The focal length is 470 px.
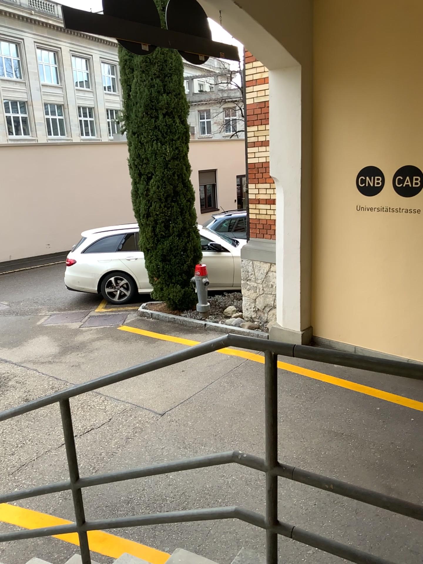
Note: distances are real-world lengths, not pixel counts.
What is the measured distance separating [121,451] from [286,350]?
9.77 ft

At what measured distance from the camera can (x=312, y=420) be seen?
4.33 meters

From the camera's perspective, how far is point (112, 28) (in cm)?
350

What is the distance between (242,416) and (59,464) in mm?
1678

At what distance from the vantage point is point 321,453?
384cm

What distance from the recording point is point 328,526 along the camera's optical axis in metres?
3.14

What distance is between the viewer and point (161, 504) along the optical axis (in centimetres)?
331

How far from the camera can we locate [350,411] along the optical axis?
175 inches

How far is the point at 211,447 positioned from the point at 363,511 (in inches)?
50.9

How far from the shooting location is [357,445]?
3949 mm

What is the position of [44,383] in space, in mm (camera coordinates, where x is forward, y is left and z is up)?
(4719, 1681, -1086)

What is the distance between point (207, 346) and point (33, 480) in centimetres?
283

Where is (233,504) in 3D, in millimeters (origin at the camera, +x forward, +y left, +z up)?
(3209, -158, -1570)

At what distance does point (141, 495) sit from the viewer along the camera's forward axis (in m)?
3.38

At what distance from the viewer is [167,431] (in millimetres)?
4266

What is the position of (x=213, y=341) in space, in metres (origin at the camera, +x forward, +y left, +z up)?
(1.65, -0.01, -0.23)

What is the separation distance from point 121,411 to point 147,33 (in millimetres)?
3469
